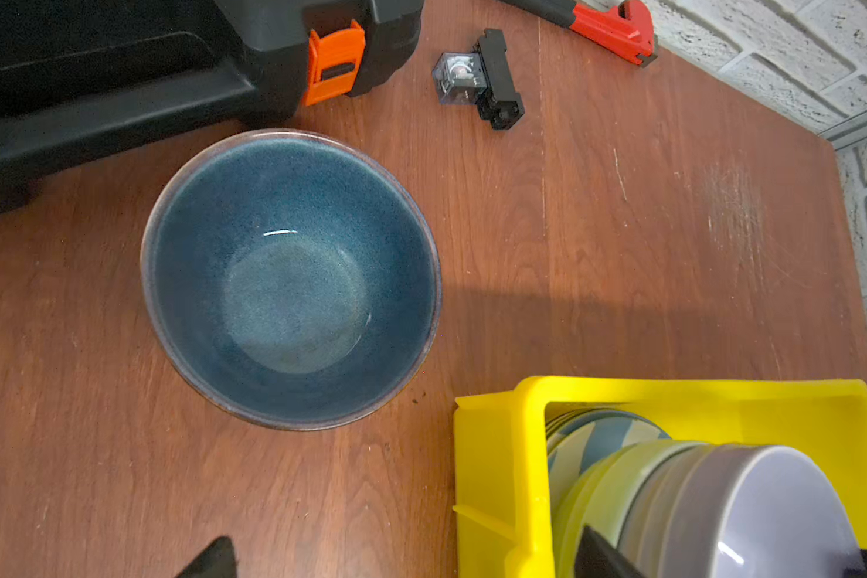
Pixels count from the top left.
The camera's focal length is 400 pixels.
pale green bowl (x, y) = 604,484
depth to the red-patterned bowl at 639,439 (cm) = not visible
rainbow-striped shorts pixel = no rainbow-striped shorts visible
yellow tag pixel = not in this picture
